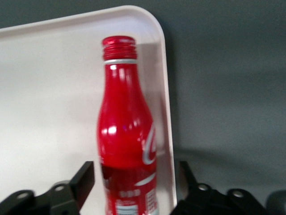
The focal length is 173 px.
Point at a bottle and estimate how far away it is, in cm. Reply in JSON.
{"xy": [127, 143], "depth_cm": 13.0}
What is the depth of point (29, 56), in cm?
18.7
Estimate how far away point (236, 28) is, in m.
0.148
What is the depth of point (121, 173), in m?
0.133
